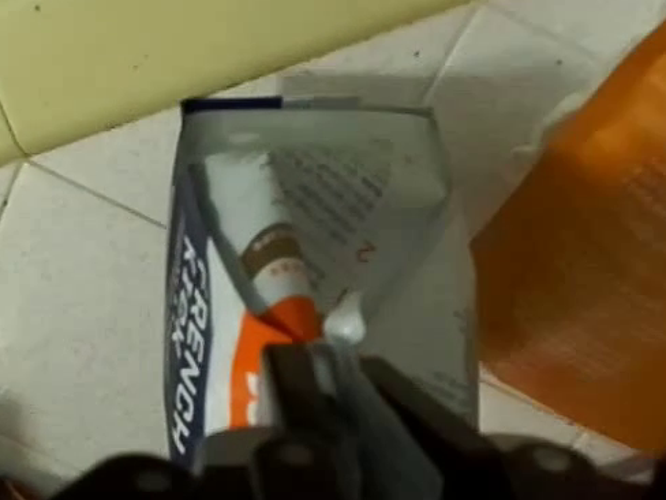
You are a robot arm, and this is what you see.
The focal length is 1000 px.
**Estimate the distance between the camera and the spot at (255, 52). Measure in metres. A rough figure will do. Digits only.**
0.32

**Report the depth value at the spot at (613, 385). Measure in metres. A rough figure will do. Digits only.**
0.31

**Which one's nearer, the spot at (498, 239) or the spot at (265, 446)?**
spot at (265, 446)

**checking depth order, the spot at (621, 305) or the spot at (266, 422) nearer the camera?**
spot at (266, 422)

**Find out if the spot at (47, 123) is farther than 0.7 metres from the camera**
No.

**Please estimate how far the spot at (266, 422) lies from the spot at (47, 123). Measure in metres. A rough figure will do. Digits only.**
0.20

